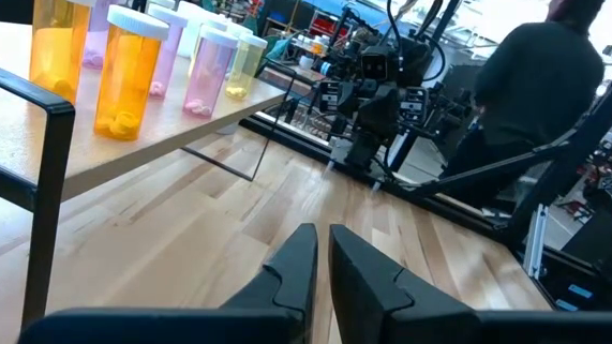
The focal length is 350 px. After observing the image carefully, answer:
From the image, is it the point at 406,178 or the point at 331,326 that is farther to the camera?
the point at 406,178

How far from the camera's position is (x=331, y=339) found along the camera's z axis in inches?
12.36

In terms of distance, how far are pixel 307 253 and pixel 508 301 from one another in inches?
22.28

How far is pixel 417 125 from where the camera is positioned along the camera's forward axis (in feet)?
1.898

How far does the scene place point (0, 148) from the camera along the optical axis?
0.131 meters

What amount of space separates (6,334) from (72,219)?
0.414 ft

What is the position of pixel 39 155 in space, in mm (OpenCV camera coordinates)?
(-109, -7, 137)

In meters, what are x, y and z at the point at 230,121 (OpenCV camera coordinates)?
(-0.064, -0.043, 0.296)

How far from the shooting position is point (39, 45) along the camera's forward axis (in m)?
0.167

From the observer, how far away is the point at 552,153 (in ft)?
2.207

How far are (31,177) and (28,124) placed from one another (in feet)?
0.159

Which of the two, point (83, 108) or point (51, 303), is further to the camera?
point (51, 303)

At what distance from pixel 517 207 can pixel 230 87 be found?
25.94 inches

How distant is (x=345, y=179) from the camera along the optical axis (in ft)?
2.375

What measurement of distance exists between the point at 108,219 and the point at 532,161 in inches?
28.59

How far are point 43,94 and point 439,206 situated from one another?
2.455 feet

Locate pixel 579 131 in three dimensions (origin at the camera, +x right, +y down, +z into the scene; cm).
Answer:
(50.3, -7.5, 65.0)

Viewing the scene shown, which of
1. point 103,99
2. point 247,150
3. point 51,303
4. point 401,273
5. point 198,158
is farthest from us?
point 247,150

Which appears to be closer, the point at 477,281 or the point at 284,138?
the point at 477,281

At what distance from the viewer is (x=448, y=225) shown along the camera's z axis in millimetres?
716

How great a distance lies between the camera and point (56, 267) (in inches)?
10.31

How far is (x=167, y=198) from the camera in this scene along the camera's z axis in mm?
407

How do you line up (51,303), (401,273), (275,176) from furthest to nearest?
(275,176), (51,303), (401,273)
